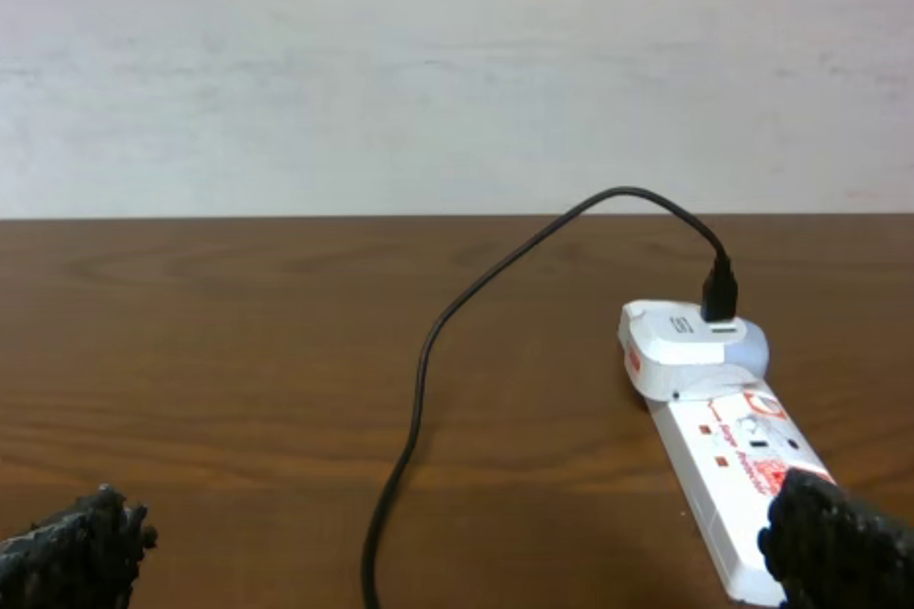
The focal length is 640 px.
- Which way does the socket at pixel (734, 482) travel if it's shoved inward, toward the photo's middle, left or right?
- Left.
- When a scanner sweeps this picture from top to bottom, does it reach the socket at pixel (734, 482) later than the adapter at pixel (687, 345)?
- Yes.
